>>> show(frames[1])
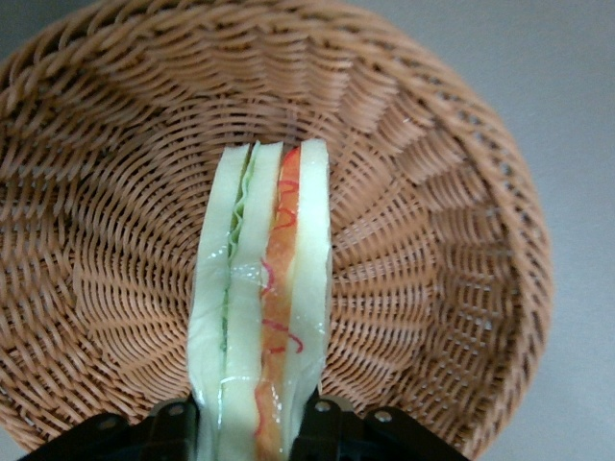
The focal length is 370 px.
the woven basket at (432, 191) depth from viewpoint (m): 0.186
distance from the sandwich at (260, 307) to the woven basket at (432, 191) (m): 0.108
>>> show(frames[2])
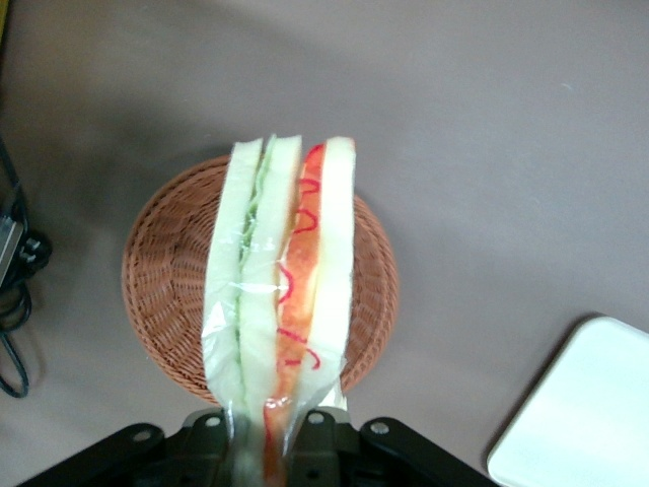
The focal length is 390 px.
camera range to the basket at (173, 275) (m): 0.457
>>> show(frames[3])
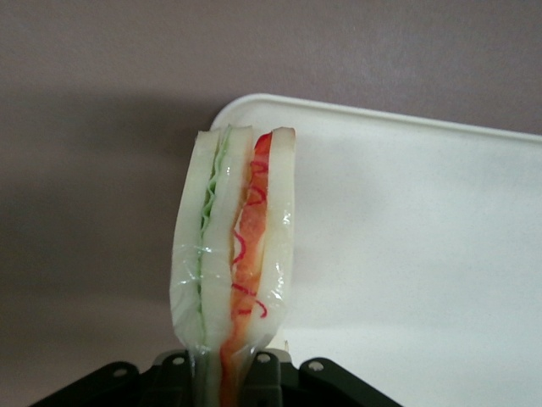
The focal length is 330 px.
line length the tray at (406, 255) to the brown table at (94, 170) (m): 0.233
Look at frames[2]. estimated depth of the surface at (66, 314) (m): 0.487
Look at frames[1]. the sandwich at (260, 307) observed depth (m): 0.128
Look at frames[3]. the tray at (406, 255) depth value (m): 0.243
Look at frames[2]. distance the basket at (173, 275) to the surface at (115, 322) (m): 0.110
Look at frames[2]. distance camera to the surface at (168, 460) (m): 0.098
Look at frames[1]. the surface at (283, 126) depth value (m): 0.189
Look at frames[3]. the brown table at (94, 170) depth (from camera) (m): 0.229
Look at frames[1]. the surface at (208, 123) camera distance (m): 0.189
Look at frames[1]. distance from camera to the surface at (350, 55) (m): 0.141
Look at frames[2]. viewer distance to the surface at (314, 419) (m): 0.116
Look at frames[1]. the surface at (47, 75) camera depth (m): 0.144
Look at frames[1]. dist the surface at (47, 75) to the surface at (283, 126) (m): 0.100
